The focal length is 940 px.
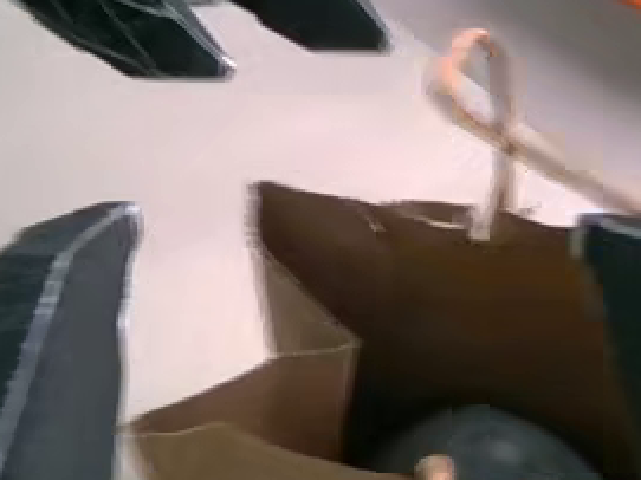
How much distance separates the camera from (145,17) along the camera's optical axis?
9.28 inches

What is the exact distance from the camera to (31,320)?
0.239ft

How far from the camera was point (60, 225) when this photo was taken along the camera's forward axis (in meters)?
0.091

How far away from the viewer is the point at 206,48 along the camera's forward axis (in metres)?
0.234

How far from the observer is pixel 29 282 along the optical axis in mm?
77

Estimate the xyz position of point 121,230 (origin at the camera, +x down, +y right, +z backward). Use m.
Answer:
(-0.001, -0.021, -0.096)

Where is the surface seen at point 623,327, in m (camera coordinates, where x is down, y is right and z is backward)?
(0.009, 0.031, -0.097)

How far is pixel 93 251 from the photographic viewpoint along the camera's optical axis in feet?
0.283

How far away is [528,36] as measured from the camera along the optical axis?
530mm

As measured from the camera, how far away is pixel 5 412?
6.5 cm

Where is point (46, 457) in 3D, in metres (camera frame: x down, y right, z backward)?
(0.016, -0.020, -0.069)

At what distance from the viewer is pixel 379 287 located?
0.250m
